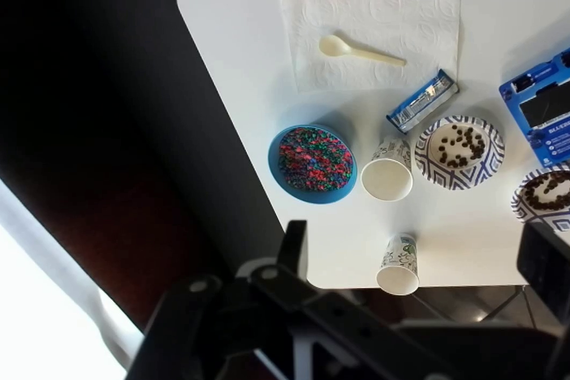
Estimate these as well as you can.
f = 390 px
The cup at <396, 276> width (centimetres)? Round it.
7 centimetres

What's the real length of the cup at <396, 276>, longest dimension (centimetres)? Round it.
13 centimetres

